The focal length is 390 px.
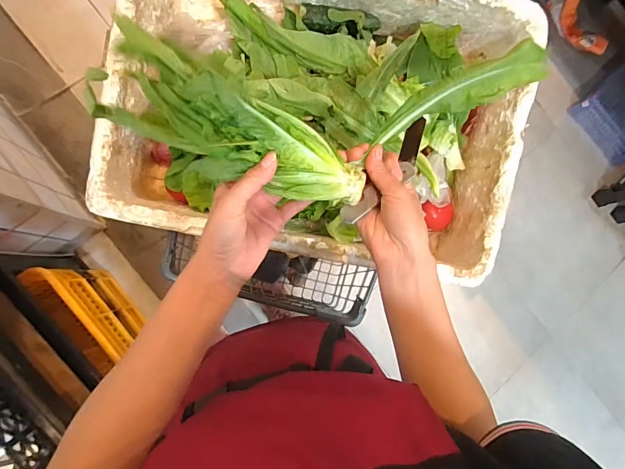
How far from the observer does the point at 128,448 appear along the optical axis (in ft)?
1.01

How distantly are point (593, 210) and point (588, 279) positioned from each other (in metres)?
0.30

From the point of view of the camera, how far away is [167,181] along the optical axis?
528mm

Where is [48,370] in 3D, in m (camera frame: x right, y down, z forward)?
(-0.469, 0.242, 0.691)

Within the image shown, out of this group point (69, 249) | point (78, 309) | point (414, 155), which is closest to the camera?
point (414, 155)

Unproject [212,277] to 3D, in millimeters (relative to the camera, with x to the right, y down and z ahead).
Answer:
(-85, 36, 330)

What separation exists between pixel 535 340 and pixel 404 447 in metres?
1.55

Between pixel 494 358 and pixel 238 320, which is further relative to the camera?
pixel 494 358

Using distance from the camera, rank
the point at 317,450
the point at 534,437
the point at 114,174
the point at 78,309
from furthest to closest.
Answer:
the point at 78,309 → the point at 114,174 → the point at 534,437 → the point at 317,450

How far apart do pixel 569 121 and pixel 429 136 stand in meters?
1.43

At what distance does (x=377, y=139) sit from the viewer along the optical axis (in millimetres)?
365

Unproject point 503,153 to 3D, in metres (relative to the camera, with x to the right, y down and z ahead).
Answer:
(0.256, -0.108, 0.522)

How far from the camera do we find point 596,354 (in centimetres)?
156.8

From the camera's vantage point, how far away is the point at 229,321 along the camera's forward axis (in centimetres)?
128.3

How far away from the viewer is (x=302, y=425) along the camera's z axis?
10.78 inches

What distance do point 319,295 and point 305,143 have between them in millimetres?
632

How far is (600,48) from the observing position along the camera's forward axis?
152.9 centimetres

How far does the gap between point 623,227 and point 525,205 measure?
17.34 inches

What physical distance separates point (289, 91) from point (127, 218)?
24.8cm

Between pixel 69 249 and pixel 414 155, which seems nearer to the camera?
pixel 414 155

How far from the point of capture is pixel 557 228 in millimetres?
1569

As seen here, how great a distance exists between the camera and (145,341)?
1.058 ft

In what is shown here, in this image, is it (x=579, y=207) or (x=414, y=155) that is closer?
(x=414, y=155)
